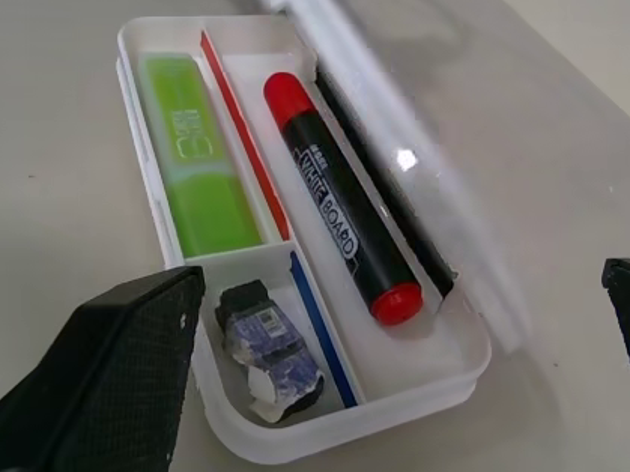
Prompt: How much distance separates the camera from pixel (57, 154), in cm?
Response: Around 23.3 cm

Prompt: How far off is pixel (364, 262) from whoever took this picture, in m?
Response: Around 0.197 m

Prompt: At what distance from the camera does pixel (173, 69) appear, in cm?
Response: Around 25.2 cm

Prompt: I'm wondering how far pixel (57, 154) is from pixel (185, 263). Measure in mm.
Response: Around 81 mm

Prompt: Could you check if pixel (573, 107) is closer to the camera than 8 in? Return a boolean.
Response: False

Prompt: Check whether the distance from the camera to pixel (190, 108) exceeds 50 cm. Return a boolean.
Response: False

